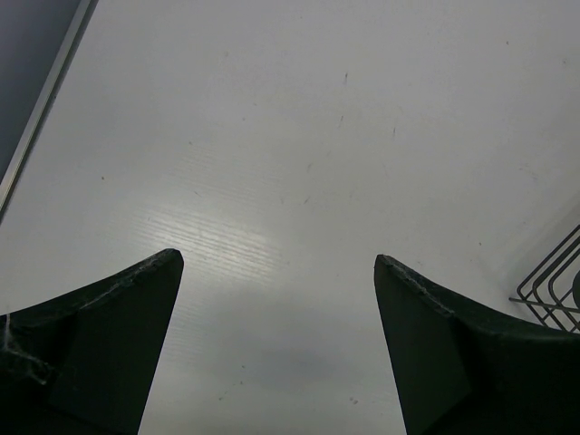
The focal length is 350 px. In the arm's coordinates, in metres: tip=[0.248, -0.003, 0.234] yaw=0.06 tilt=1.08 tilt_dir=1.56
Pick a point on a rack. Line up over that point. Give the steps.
Rack: pixel (553, 285)
Where the gripper would land: (257, 279)
Error right in the image ~ 0.336 m
Error up in the image ~ -0.003 m
Image right, in the arm's axes = (cos(yaw), sin(yaw)) = (cos(0.06), sin(0.06)) = (0.998, 0.060)
Image up, in the arm's axes = (-sin(yaw), cos(yaw)) = (-0.060, 0.998)
Move = error right * image right + error up * image up = 0.336 * (0.998, 0.060) + (-0.003) * (-0.060, 0.998) = (0.336, 0.017) m
Goal = tip + move = (0.248, -0.003) + (0.336, 0.017) = (0.584, 0.014) m
Distance to move = sqrt(0.336**2 + 0.017**2) = 0.336 m
Already lined up (within 0.02 m)? 0.336 >= 0.02, so no
